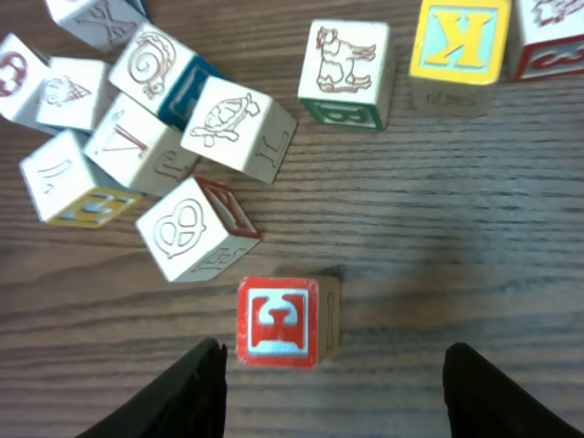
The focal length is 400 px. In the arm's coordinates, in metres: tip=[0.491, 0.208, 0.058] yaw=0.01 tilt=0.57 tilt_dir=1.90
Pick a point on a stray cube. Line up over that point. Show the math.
Stray cube: pixel (288, 326)
Going straight down, the gripper lands at: (378, 322)
Gap right in the image ≈ -0.027 m
Gap up in the image ≈ 0.002 m
Image right, in the arm's axes = (cos(yaw), sin(yaw)) = (cos(0.01), sin(0.01)) = (1.000, 0.010)
Image up, in the arm's axes = (-sin(yaw), cos(yaw)) = (-0.010, 1.000)
Move = gap right * image right + gap up * image up = -0.027 * (1.000, 0.010) + 0.002 * (-0.010, 1.000) = (-0.027, 0.002) m
New position = tip + move = (0.491, 0.208) + (-0.027, 0.002) = (0.464, 0.210) m
Distance to move = sqrt((-0.027)^2 + 0.002^2) = 0.027 m
Lined up before moving (within 0.02 m)? 0.027 >= 0.02, so no
